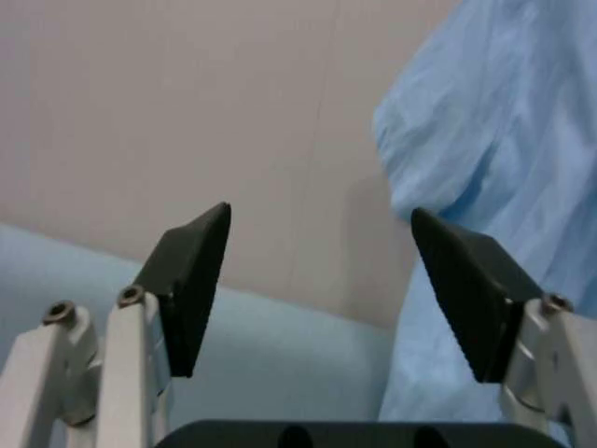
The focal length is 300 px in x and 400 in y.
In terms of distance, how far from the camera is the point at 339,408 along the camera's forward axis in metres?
0.48

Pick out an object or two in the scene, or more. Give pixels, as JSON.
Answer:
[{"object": "shirt", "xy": [493, 140]}]

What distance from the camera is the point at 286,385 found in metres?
0.48

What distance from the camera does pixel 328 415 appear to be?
1.573ft

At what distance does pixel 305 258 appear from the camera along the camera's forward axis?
22.04 inches
